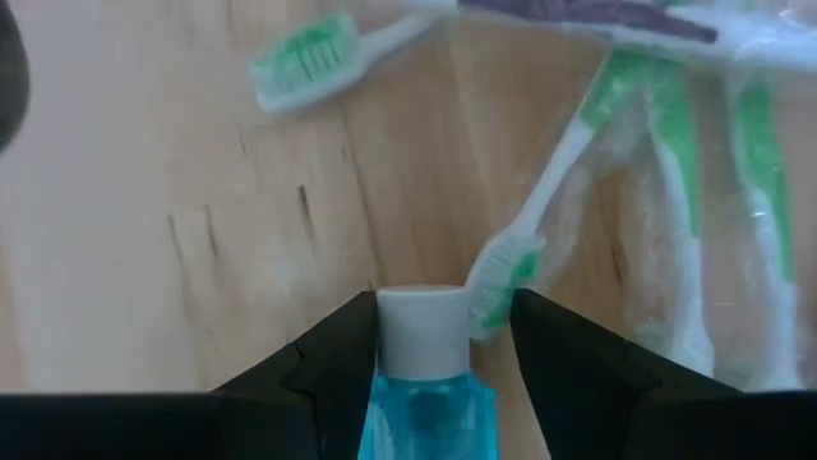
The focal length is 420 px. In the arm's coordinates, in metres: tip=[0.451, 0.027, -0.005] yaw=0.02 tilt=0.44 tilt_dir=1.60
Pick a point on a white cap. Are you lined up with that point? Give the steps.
White cap: at (424, 311)
Spot straight below the gripper: (449, 306)
Error right in the image ≈ -0.007 m
Error up in the image ≈ 0.000 m
Image right, in the arm's axes = (cos(yaw), sin(yaw)) = (cos(0.02), sin(0.02)) = (1.000, 0.020)
Image up, in the arm's axes = (-sin(yaw), cos(yaw)) = (-0.020, 1.000)
Move = error right · image right + error up · image up = -0.007 · (1.000, 0.020) + 0.000 · (-0.020, 1.000) = (-0.007, 0.000) m
Goal = tip + move = (0.451, 0.027) + (-0.007, 0.000) = (0.444, 0.027) m
Distance to move = √((-0.007)² + 0.000²) = 0.007 m
Lined up (within 0.02 m)? 0.007 < 0.02, so yes
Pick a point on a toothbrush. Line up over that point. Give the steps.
Toothbrush: at (324, 56)
Spot straight below the gripper: (449, 306)
Error right in the image ≈ -0.034 m
Error up in the image ≈ 0.068 m
Image right, in the arm's axes = (cos(yaw), sin(yaw)) = (cos(0.02), sin(0.02)) = (1.000, 0.020)
Image up, in the arm's axes = (-sin(yaw), cos(yaw)) = (-0.020, 1.000)
Move = error right · image right + error up · image up = -0.034 · (1.000, 0.020) + 0.068 · (-0.020, 1.000) = (-0.035, 0.067) m
Goal = tip + move = (0.451, 0.027) + (-0.035, 0.067) = (0.416, 0.094) m
Distance to move = √((-0.035)² + 0.067²) = 0.076 m
Lined up before the move (within 0.02 m)? 0.076 ≥ 0.02, so no
